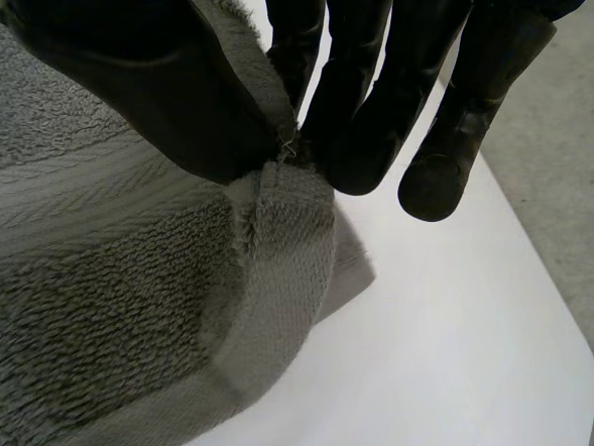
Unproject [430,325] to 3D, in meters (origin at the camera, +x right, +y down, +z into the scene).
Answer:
(0.104, 0.080, 0.309)

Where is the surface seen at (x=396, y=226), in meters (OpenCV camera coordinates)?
(0.084, 0.003, 0.332)

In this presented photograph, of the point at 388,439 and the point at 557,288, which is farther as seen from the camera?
the point at 557,288

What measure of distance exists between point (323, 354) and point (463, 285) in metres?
0.197

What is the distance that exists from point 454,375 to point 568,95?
403 millimetres

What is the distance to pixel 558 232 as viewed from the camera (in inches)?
21.06

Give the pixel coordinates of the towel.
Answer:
(136, 288)

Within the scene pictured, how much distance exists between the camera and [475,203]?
0.473 meters

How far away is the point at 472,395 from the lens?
12.20 inches

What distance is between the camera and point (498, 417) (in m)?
0.321

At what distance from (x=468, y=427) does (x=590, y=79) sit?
0.439 metres

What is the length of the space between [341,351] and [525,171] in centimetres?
44.7

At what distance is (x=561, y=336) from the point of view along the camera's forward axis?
0.483m

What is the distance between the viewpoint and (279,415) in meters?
0.200

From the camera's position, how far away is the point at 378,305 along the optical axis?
27.9cm

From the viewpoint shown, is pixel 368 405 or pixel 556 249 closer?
pixel 368 405

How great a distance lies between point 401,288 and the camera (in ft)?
0.999

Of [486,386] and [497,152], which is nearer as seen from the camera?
[486,386]
